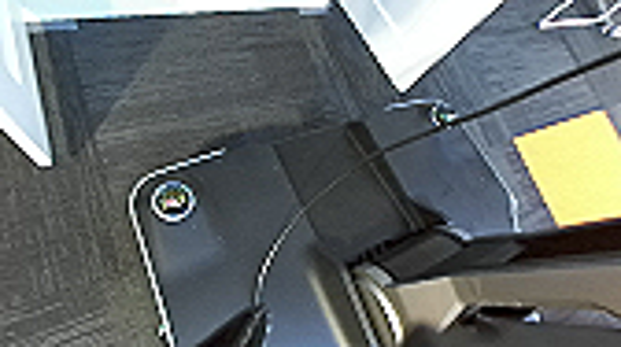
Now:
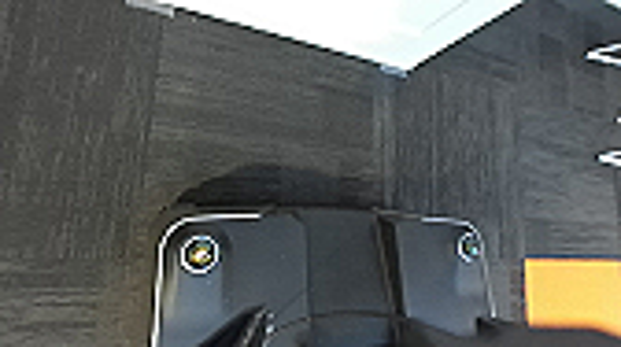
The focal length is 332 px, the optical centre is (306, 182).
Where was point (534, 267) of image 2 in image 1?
[524, 142]
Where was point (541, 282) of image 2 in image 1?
[537, 153]
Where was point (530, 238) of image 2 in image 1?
[508, 117]
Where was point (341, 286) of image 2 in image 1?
[336, 194]
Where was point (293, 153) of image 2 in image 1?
[248, 115]
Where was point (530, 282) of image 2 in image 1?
[527, 156]
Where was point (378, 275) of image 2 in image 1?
[368, 173]
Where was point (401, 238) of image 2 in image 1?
[374, 130]
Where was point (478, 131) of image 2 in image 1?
hidden
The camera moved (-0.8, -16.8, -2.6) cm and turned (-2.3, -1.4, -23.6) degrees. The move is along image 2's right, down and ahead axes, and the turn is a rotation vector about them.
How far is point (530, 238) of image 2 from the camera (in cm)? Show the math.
Match in image 1: (508, 117)
Lens distortion: small
With the camera's turn undone = (508, 117) rotated by (2.3, 1.4, 23.6) degrees = (532, 192)
Shift in y = 192 − 238 = -46 px
Pixels from centre = 192 − 182 = 10 px
Depth = (focal length × move down − pixels from centre × move ahead) / shift = (332 × (-16.8) − 10 × (-2.6)) / (-46) = (-5577.6 − (-26)) / (-46) = -5551.6 / (-46) = 120.7 cm
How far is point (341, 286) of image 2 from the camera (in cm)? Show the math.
Match in image 1: (336, 194)
Lens distortion: small
With the camera's turn undone = (336, 194) rotated by (2.3, 1.4, 23.6) degrees = (339, 194)
Shift in y = 194 − 286 = -92 px
Pixels from centre = 194 − 182 = 12 px
Depth = (focal length × move down − pixels from centre × move ahead) / shift = (332 × (-16.8) − 12 × (-2.6)) / (-92) = (-5577.6 − (-31.2)) / (-92) = -5546.4 / (-92) = 60.3 cm
